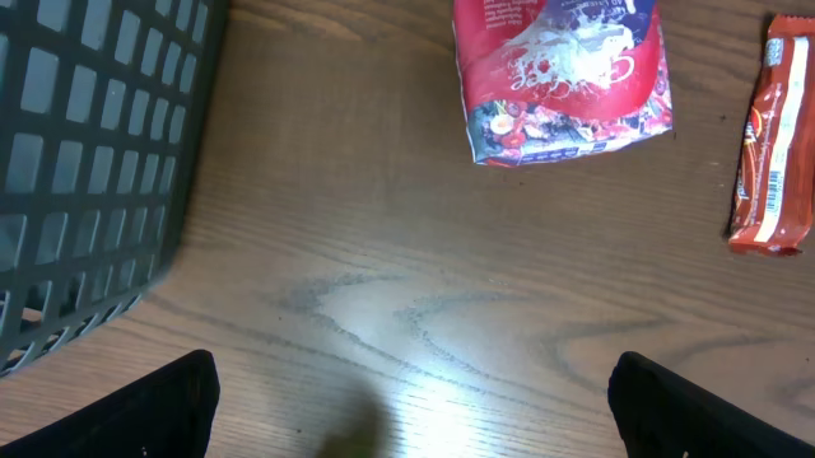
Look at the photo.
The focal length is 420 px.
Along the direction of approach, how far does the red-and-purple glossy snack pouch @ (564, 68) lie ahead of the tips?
21.2 cm
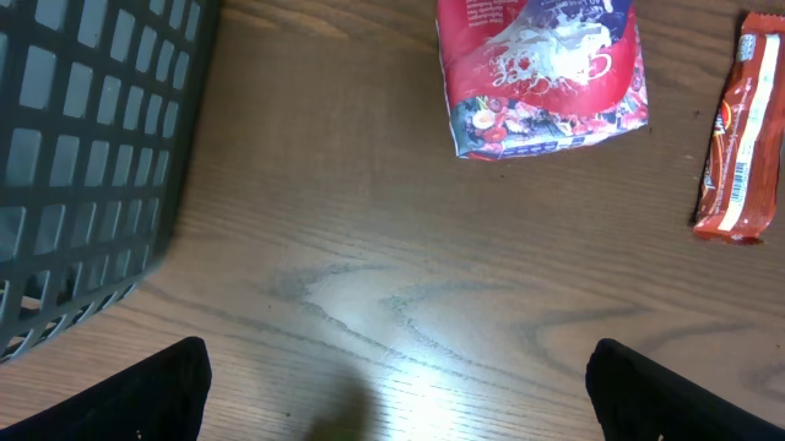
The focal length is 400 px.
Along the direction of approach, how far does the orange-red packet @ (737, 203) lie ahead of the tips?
21.5 cm
